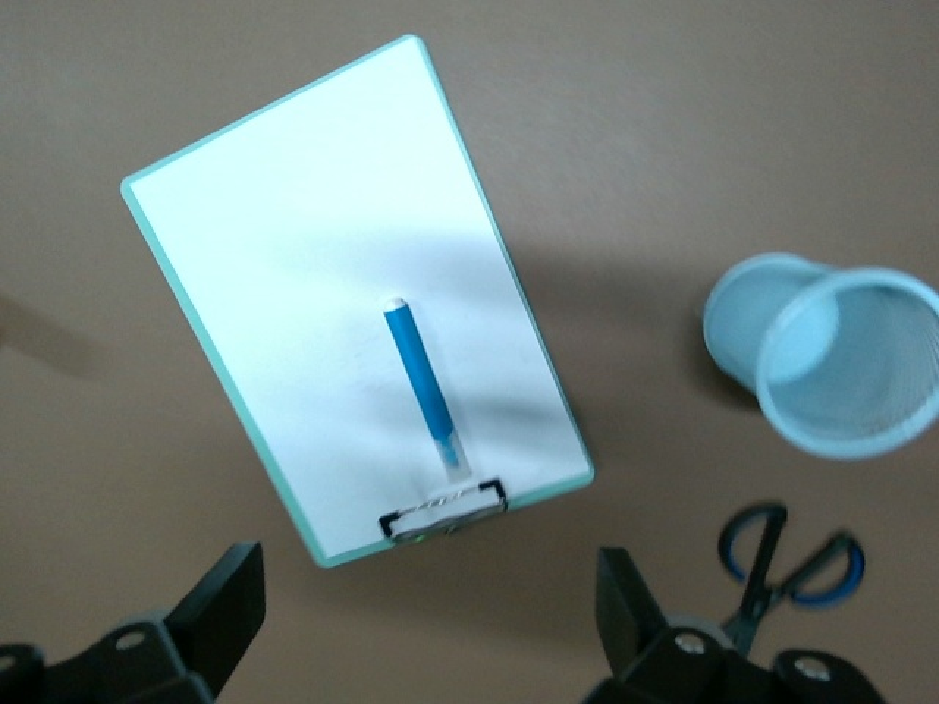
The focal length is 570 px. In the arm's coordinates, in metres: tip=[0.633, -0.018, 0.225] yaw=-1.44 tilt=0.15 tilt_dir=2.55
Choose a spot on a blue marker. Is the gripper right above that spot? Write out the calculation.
Blue marker: at (399, 316)
Where the gripper would land: (486, 367)
Offset right in the image: about -0.056 m
Offset up in the image: about 0.037 m
Image right, in the arm's axes = (cos(yaw), sin(yaw)) = (cos(-1.44), sin(-1.44)) = (0.130, -0.991)
Image up, in the arm's axes = (-sin(yaw), cos(yaw)) = (0.991, 0.130)
Move = offset right * image right + offset up * image up = -0.056 * (0.130, -0.991) + 0.037 * (0.991, 0.130) = (0.029, 0.060) m
New position = tip + move = (0.633, -0.018) + (0.029, 0.060) = (0.662, 0.042) m
Length of the move = sqrt(0.029^2 + 0.060^2) = 0.067 m
Lined up (within 0.02 m)? 0.067 >= 0.02, so no
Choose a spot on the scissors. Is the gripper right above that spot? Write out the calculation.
Scissors: at (760, 594)
Where the gripper would land: (486, 367)
Offset right in the image: about 0.194 m
Offset up in the image: about -0.166 m
Image right, in the arm's axes = (cos(yaw), sin(yaw)) = (cos(-1.44), sin(-1.44)) = (0.130, -0.991)
Image up, in the arm's axes = (-sin(yaw), cos(yaw)) = (0.991, 0.130)
Move = offset right * image right + offset up * image up = 0.194 * (0.130, -0.991) + (-0.166) * (0.991, 0.130) = (-0.139, -0.214) m
New position = tip + move = (0.633, -0.018) + (-0.139, -0.214) = (0.494, -0.232) m
Length of the move = sqrt((-0.139)^2 + (-0.214)^2) = 0.255 m
Lined up (within 0.02 m)? 0.255 >= 0.02, so no
